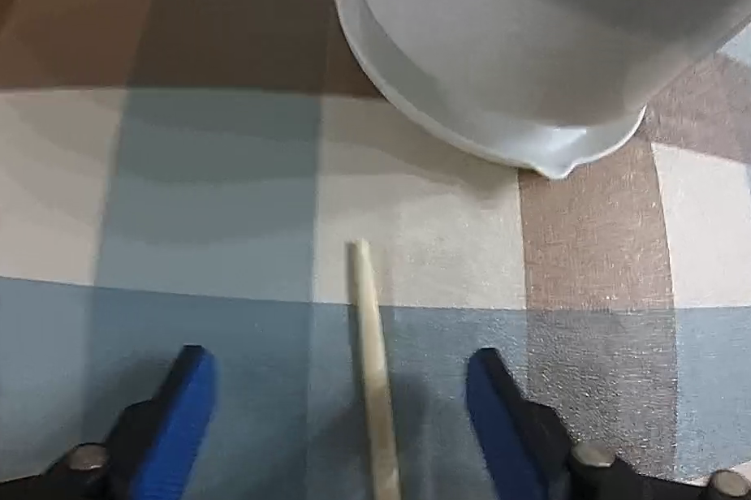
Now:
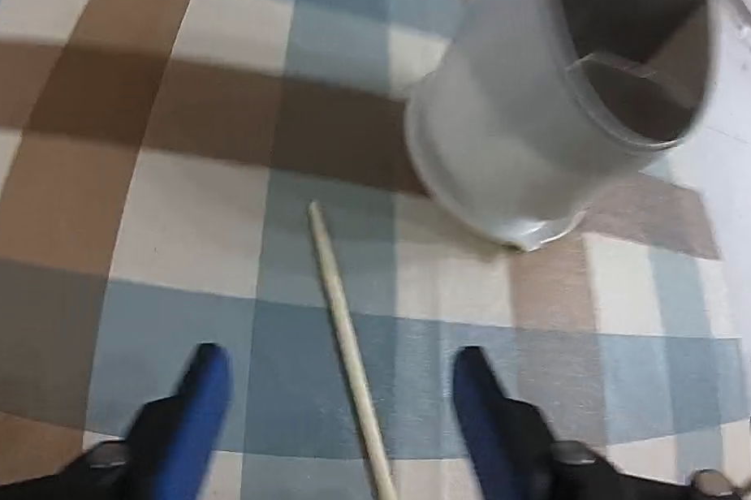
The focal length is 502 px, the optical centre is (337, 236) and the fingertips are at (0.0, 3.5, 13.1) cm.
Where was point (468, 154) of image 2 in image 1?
[418, 18]
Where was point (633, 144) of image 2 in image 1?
out of view
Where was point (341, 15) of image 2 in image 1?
out of view
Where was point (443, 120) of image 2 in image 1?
out of view
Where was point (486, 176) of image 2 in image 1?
[458, 52]
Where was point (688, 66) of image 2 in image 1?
out of view
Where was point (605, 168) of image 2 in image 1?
[677, 22]
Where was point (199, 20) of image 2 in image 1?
out of view
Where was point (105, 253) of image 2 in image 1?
out of view
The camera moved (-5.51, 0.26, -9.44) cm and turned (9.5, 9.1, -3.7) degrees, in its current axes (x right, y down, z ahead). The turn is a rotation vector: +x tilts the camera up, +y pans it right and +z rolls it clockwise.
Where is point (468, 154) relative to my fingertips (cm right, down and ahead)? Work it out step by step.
In image 1: (418, 18)
Lens distortion: large, but it has little effect on this depth
With the camera's turn undone = (418, 18) rotated by (-9.5, -9.1, 3.7) degrees = (346, 116)
Shift in x = 346 - 468 = -122 px
Pixels from centre = 346 - 337 = 9 px
Depth = (focal length × move right - pixels from centre × move ahead) / shift = (502 × (-5.51) - 9 × (-9.44)) / (-122) = (-2766.02 - (-84.96)) / (-122) = -2681.06 / (-122) = 22.0 cm
Right of the camera ≈ 5.9 cm
Down from the camera ≈ -3.7 cm
From the fingertips = (right, down, depth) - fingertips = (5.9, -3.7, 22.0) - (0.0, 3.5, 13.1) = (5.9, -7.2, 8.9) cm
Between the fingers? no
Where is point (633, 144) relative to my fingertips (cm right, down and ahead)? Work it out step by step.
In image 1: out of view, so can't triangulate
Depth by eye ≈ 16.3 cm
Right of the camera ≈ 11.2 cm
Down from the camera ≈ -3.5 cm
From the fingertips = (right, down, depth) - fingertips = (11.2, -3.5, 16.3) - (0.0, 3.5, 13.1) = (11.2, -7.0, 3.2) cm
Between the fingers? no
